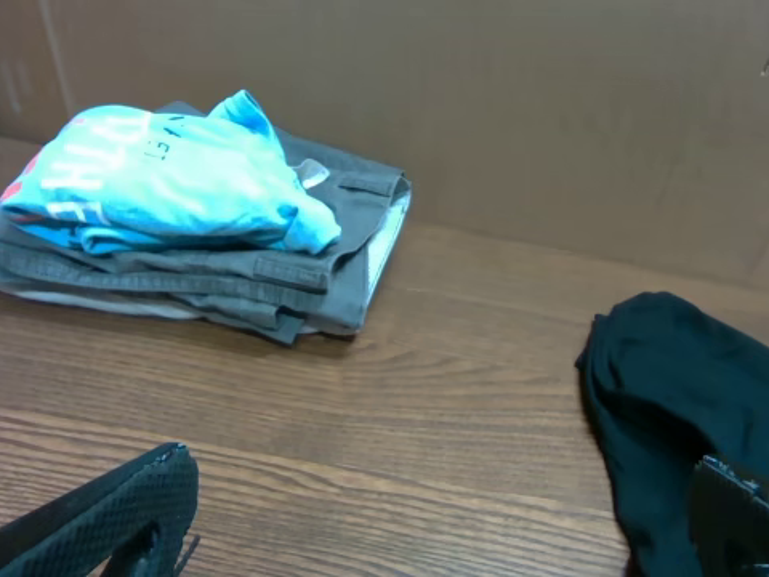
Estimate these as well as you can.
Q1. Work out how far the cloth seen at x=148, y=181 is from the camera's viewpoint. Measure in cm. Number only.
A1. 33.0

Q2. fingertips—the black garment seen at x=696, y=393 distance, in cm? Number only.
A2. 33.4

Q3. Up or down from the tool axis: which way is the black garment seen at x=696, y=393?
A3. down

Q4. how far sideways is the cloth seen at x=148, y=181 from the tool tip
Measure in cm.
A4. 19.2 left

